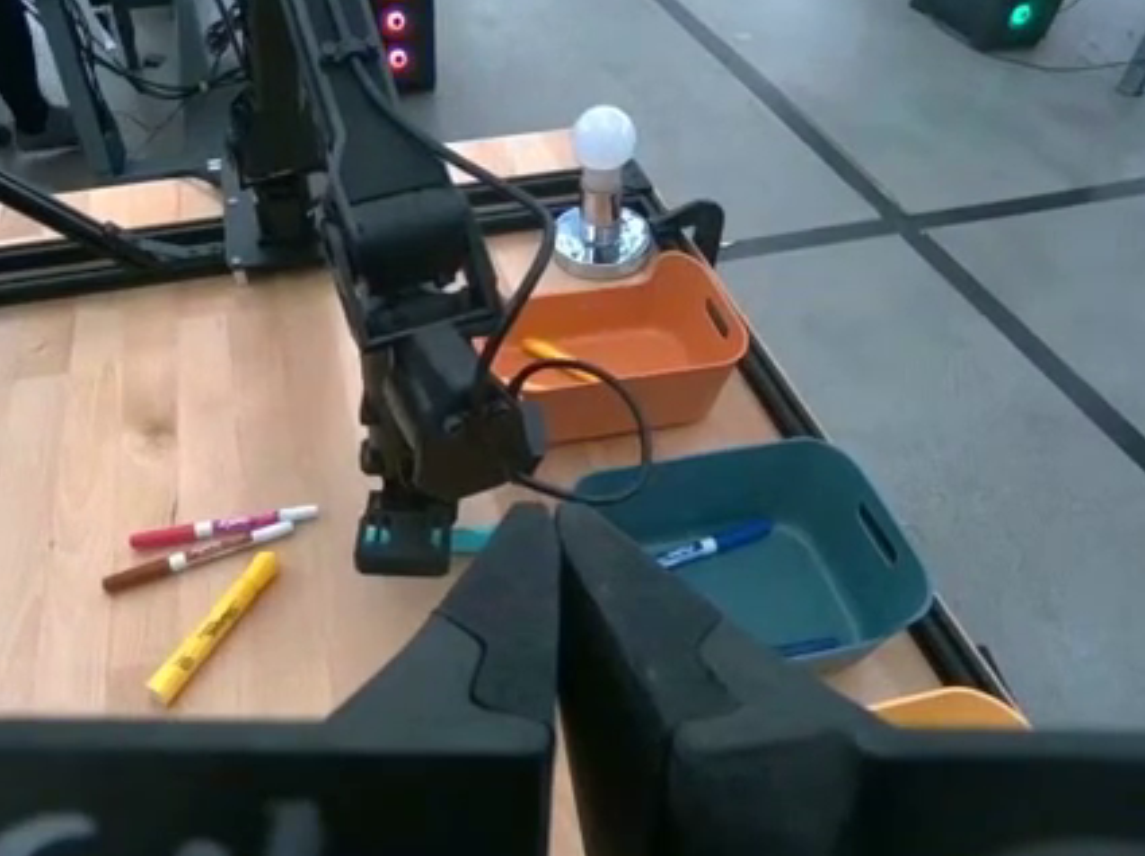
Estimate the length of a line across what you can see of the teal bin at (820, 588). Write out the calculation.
Actual span ≈ 15.9 cm
Opposite edges: (697, 456), (882, 640)
Span in the image = √((882 - 697)² + (640 - 456)²) = 261 px
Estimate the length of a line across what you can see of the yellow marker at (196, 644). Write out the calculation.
Actual span ≈ 11.7 cm
Opposite edges: (155, 696), (273, 552)
Span in the image = √((273 - 155)² + (696 - 552)²) = 186 px
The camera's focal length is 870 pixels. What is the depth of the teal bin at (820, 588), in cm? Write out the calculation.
Distance = focal length · actual span / span in the image = 870 · 15.9 / 261 = 53.0 cm
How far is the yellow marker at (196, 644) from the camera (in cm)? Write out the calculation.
Distance = focal length · actual span / span in the image = 870 · 11.7 / 186 = 54.7 cm
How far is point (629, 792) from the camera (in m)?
0.07
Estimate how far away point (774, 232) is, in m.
2.30
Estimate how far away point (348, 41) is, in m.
0.46
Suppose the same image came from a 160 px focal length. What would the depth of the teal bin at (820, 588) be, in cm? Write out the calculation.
Distance = focal length · actual span / span in the image = 160 · 15.9 / 261 = 9.7 cm
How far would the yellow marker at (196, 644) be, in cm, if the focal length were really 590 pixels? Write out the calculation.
Distance = focal length · actual span / span in the image = 590 · 11.7 / 186 = 37.1 cm
